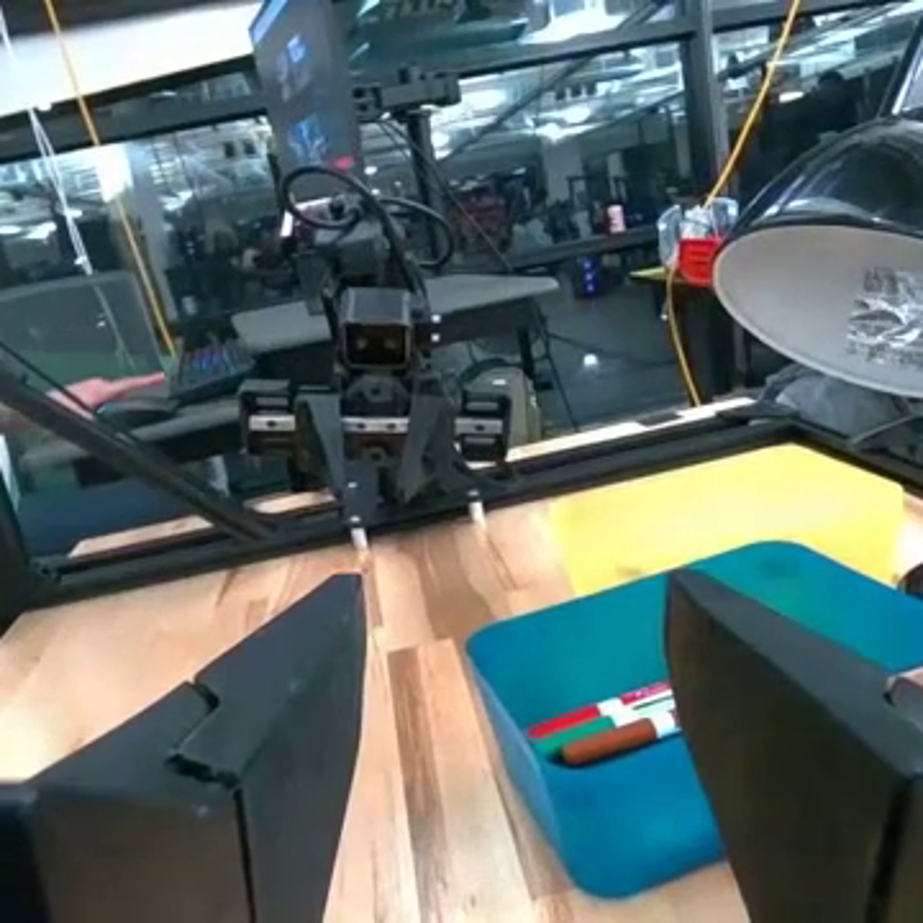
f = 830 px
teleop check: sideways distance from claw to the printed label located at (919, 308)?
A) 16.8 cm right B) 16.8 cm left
A
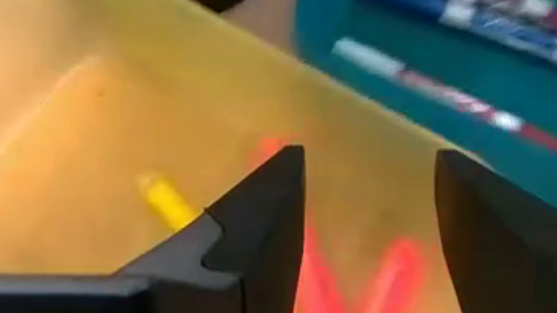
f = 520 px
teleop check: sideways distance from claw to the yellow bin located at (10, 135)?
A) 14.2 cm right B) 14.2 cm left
B
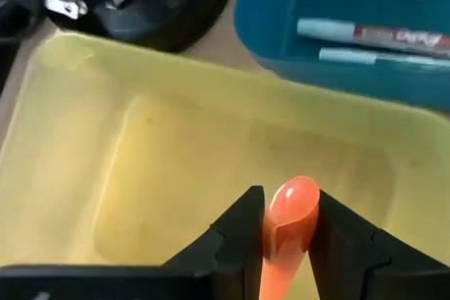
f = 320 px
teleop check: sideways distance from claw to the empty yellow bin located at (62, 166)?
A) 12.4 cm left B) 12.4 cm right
A
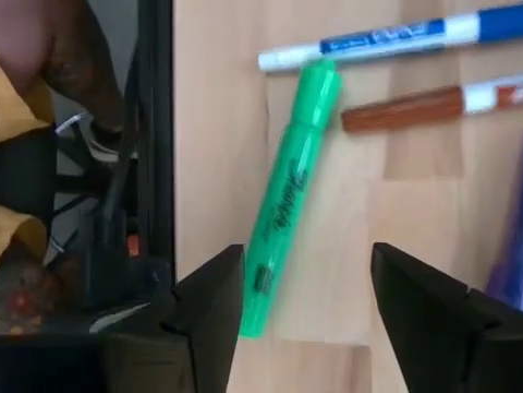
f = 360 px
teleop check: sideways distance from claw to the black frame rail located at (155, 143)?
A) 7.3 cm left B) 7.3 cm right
A
